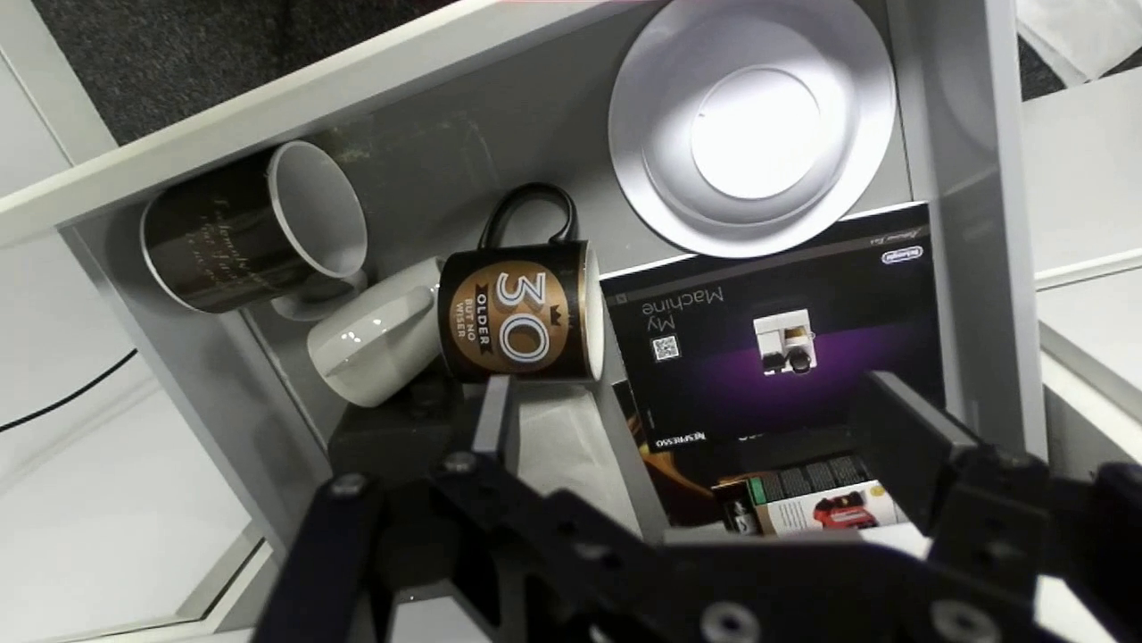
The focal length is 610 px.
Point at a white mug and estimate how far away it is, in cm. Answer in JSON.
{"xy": [375, 342], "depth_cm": 39.1}
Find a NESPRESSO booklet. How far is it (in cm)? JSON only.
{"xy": [755, 336], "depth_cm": 42.5}
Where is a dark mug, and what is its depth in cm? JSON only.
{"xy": [521, 293], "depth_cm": 35.3}
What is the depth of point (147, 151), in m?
0.288
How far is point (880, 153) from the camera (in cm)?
36.6
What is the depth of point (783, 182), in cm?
33.9
